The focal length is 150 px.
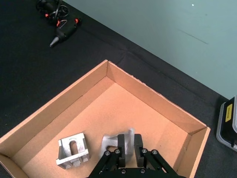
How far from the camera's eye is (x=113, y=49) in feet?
1.121

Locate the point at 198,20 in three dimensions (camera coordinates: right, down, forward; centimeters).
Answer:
(27.1, -23.1, 48.9)

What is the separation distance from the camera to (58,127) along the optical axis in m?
0.216

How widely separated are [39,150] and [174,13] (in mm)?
574

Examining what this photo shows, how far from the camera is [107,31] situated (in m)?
0.381

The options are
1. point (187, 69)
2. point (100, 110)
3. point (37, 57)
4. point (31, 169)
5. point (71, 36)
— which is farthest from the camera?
point (187, 69)

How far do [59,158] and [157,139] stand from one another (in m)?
0.145

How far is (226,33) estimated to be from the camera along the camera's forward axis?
1.514ft

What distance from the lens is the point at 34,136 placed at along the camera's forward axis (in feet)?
0.666

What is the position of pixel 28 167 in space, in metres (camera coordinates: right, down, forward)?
(-0.113, 0.099, 0.182)

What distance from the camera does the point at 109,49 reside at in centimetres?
33.9

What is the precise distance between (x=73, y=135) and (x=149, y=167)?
12.2 centimetres

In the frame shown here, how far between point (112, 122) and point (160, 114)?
0.285ft

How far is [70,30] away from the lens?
33.8cm

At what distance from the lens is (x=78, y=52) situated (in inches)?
12.57

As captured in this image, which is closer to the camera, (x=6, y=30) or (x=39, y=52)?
(x=39, y=52)

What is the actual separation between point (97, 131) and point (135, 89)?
0.097m

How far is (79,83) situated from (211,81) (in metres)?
0.566

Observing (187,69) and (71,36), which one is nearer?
(71,36)

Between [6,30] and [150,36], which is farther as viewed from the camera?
[150,36]

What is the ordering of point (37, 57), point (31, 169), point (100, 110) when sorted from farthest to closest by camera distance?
point (37, 57), point (100, 110), point (31, 169)

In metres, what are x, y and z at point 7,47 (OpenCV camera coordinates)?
(-0.226, -0.085, 0.294)

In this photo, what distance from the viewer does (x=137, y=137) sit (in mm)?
155
